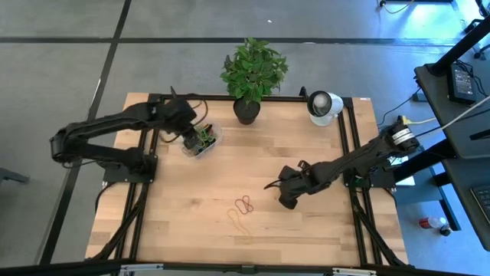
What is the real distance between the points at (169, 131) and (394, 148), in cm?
69.5
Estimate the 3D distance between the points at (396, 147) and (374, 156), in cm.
8.5
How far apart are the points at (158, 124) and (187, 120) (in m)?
0.117
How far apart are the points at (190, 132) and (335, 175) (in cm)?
49.4
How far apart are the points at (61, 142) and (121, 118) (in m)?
0.186
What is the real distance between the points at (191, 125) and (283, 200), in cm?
44.2
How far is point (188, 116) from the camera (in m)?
0.819
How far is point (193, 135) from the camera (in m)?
0.830
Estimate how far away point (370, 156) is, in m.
0.669
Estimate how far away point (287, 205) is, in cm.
87.4
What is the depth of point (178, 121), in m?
0.809
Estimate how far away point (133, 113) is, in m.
0.700
